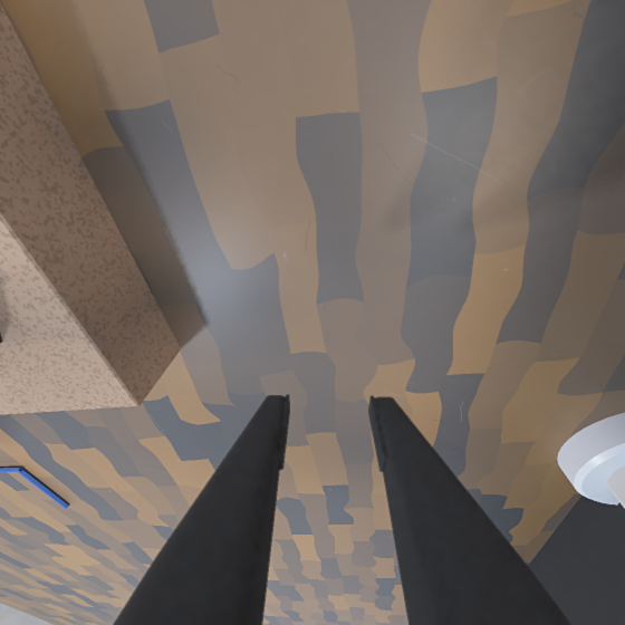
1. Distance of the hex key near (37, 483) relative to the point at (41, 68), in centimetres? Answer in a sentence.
It comes to 36.8 centimeters.
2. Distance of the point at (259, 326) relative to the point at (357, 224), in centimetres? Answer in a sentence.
It comes to 8.0 centimeters.
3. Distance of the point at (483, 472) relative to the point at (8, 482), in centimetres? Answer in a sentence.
It comes to 47.5 centimeters.
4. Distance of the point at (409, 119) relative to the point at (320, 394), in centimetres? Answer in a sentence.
It comes to 16.0 centimeters.
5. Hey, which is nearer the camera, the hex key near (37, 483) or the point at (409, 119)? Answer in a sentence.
The closer one is the point at (409, 119).
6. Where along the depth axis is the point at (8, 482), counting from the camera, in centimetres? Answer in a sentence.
It's about 28.8 centimeters away.
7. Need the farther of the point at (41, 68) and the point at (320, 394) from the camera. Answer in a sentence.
The point at (320, 394) is deeper.
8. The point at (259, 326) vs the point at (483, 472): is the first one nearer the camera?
Yes.
